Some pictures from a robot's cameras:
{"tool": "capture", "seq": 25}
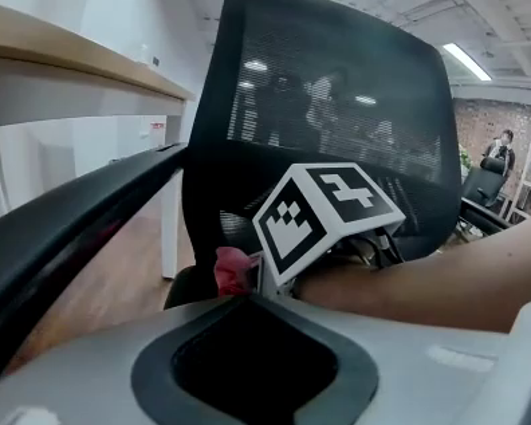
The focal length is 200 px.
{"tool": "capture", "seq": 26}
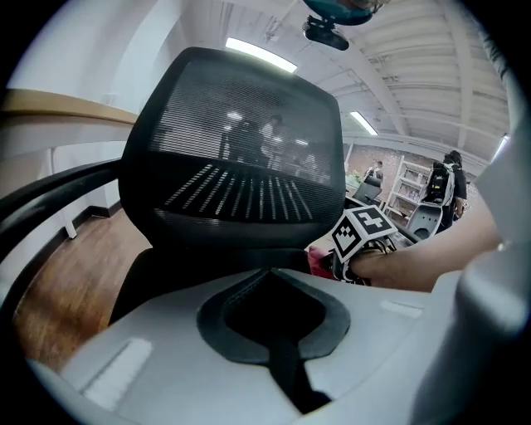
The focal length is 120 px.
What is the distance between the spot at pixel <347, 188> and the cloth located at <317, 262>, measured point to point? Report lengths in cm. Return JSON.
{"value_cm": 268.3}
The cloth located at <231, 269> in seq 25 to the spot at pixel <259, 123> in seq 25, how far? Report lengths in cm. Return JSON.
{"value_cm": 20.4}
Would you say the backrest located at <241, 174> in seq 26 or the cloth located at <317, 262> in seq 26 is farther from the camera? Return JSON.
{"value": "cloth"}
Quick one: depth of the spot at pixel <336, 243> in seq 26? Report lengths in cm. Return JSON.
{"value_cm": 19.7}
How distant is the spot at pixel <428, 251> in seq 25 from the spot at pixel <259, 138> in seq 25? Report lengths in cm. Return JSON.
{"value_cm": 39.6}
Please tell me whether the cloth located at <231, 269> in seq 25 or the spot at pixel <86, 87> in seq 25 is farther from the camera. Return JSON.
{"value": "cloth located at <231, 269> in seq 25"}
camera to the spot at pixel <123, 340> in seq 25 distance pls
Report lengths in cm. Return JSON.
{"value_cm": 5.9}
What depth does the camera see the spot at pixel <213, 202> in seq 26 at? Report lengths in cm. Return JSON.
{"value_cm": 22.9}
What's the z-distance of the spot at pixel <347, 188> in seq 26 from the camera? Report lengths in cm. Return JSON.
{"value_cm": 238.2}
